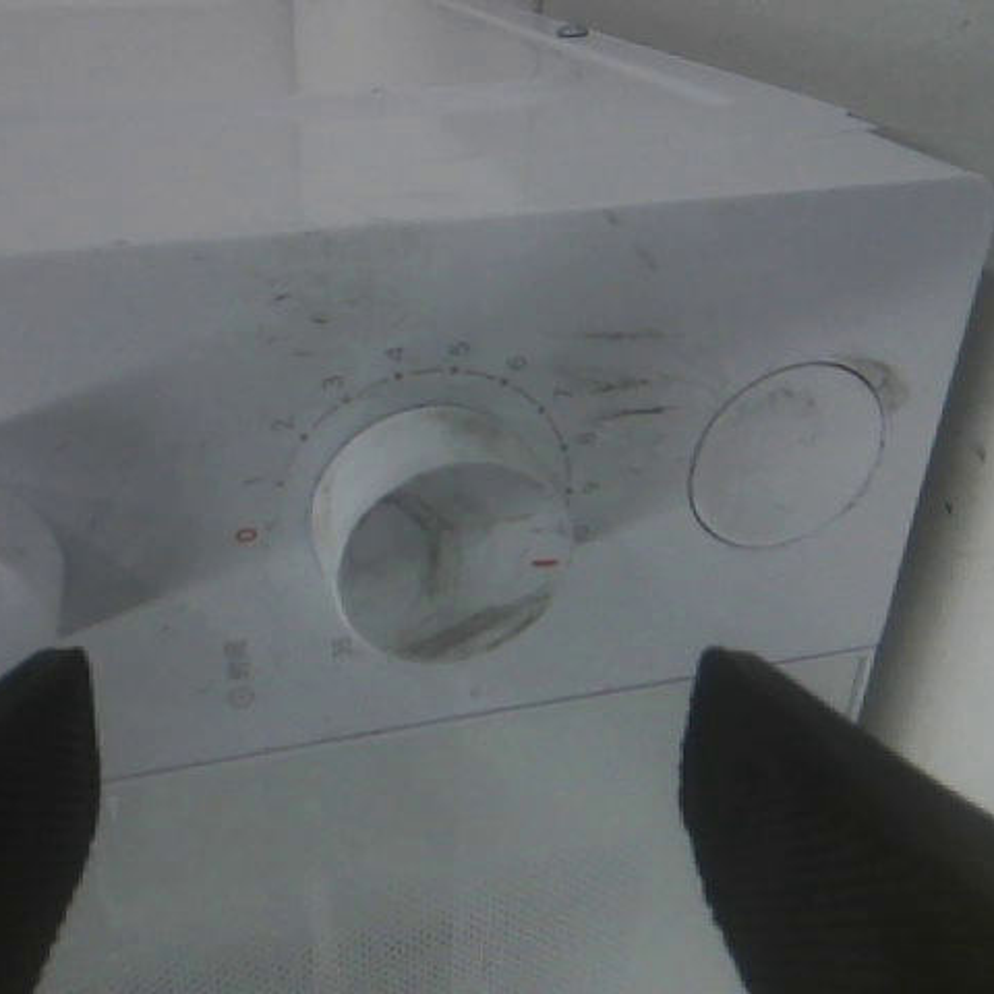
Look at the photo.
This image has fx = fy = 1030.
Operator: Compute the up-down displacement of the round button at 790,450 from the gripper's pointing axis in the tool frame. No need to be exact.
Robot: Up: 1 cm
Operator: To grab the round button at 790,450, do I steer left or right?
(1) left
(2) right
Robot: (2)
Operator: Is the knob at 440,512 less than 7.7 cm away from the gripper tips or not?
(1) Yes
(2) No
Robot: (1)
